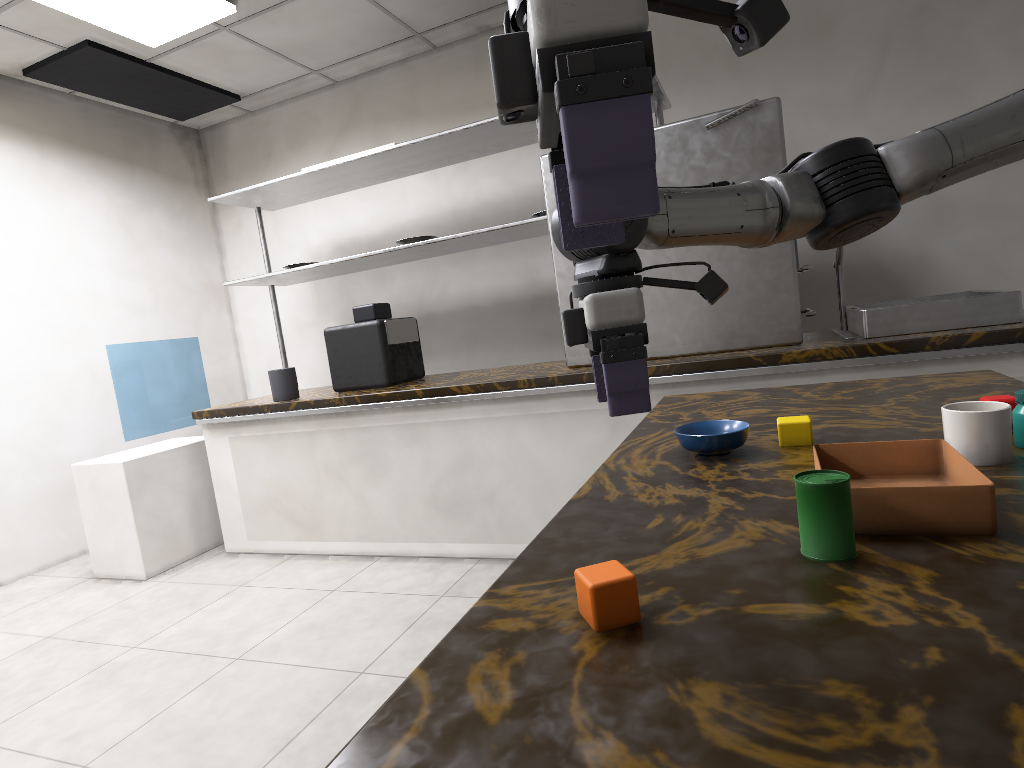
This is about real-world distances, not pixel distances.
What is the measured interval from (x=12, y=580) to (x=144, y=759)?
109.31 inches

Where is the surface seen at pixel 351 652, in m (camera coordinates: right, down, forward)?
(-0.615, 1.028, 2.362)

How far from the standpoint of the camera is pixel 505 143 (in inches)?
148.87

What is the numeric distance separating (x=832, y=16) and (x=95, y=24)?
4252 mm

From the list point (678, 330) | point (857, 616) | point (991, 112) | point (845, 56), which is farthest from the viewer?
point (845, 56)

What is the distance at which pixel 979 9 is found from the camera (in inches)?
130.82

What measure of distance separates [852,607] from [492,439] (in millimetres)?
2452

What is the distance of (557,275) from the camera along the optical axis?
293.9cm

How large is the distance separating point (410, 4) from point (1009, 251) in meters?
3.805

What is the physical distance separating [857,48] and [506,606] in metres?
4.118

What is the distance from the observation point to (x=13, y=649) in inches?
111.17

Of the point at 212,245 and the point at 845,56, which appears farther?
the point at 212,245

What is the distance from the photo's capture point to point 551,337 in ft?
14.739

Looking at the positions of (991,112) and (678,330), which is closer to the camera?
(991,112)

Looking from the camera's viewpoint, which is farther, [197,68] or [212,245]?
[212,245]

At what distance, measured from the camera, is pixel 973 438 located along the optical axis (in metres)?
0.917

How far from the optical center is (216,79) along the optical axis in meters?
4.526

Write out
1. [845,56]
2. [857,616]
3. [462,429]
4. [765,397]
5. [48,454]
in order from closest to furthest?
[857,616], [765,397], [462,429], [845,56], [48,454]

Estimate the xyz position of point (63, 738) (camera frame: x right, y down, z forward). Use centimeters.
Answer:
(-149.5, 118.2, 205.5)

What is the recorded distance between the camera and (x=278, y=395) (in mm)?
3497

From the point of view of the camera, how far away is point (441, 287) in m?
4.768

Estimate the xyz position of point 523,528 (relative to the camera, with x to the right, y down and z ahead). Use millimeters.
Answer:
(56, 704, 3004)

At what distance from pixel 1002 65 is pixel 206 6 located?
4411mm
